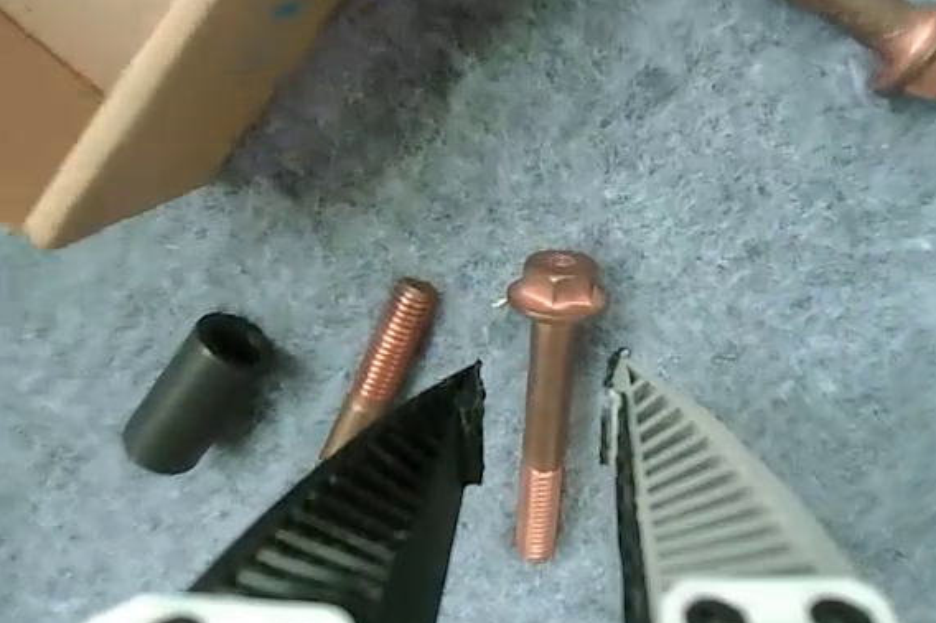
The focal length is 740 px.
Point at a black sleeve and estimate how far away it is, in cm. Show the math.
Position in the image: (198, 393)
Edges: (151, 471), (254, 323)
Size in pixels = √((254 − 151)² + (471 − 323)²) = 180 px
Real size ≈ 3.8 cm
Depth = focal length × real size ÷ size in pixels = 740 × 3.8 ÷ 180 = 15.6 cm
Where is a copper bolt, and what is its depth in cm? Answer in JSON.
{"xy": [546, 393], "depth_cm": 15.6}
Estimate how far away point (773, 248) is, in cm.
15.2
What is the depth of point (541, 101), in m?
0.148
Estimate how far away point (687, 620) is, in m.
0.076
